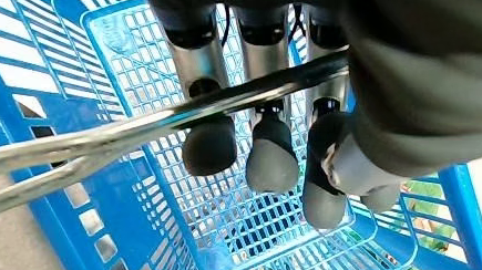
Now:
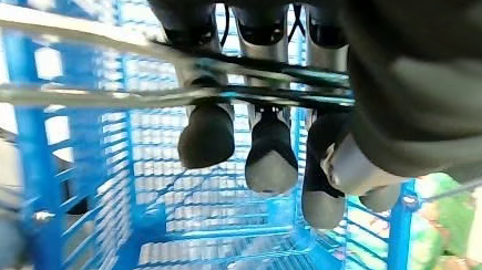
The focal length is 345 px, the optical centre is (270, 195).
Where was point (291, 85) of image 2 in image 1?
moved
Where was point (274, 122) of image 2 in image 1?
on the gripper
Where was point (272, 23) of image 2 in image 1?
on the gripper
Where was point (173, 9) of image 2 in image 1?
on the gripper
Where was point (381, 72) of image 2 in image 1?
on the gripper
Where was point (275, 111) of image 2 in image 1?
on the gripper
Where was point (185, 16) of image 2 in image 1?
on the gripper
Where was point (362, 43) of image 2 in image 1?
on the gripper
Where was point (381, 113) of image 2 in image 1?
on the gripper
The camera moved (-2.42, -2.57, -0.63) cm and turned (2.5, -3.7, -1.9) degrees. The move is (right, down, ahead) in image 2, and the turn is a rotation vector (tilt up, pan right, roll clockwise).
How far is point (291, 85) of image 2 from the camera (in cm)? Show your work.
Same point in image 1: it moved, so can't triangulate
Depth ≈ 12.3 cm
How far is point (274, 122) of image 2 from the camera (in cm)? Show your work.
Same point in image 1: it moves with the camera, so can't triangulate
Depth ≈ 13.8 cm
